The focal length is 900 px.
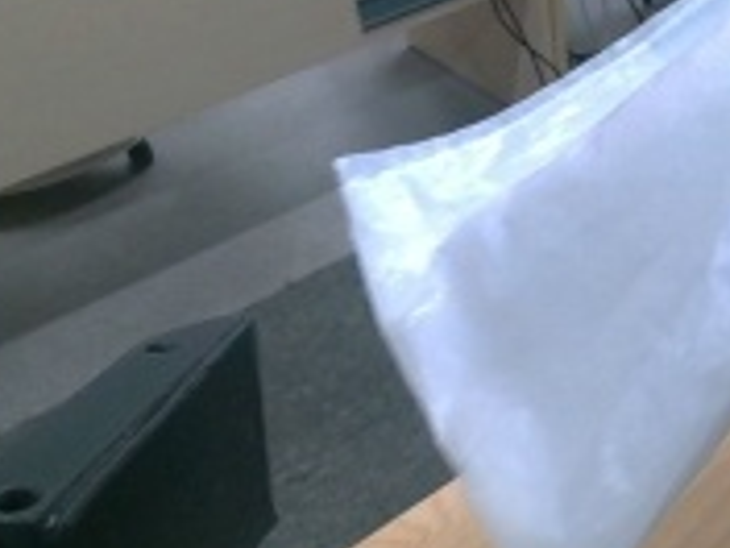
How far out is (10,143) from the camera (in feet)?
4.463

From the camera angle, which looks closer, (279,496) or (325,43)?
(279,496)

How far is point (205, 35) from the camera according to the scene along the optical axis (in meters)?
1.402

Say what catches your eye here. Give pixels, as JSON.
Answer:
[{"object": "white plastic bag", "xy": [669, 263]}]

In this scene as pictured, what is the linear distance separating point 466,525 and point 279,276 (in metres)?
1.172

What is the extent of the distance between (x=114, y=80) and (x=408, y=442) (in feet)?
2.162

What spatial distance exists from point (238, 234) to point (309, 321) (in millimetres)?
298

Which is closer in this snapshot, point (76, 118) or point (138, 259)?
point (76, 118)

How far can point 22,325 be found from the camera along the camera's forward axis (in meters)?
1.642

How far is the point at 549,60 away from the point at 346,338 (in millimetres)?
706

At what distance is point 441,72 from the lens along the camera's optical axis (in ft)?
6.797

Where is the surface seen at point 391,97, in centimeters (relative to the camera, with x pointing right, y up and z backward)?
(6.7, 38.6, -202.2)

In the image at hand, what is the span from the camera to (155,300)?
162.4 centimetres

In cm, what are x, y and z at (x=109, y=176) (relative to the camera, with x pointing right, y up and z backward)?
(-49.7, 19.4, -196.5)

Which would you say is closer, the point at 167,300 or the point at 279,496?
the point at 279,496

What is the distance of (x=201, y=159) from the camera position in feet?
6.407

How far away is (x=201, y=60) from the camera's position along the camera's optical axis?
4.664 feet

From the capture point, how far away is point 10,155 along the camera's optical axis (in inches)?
53.93
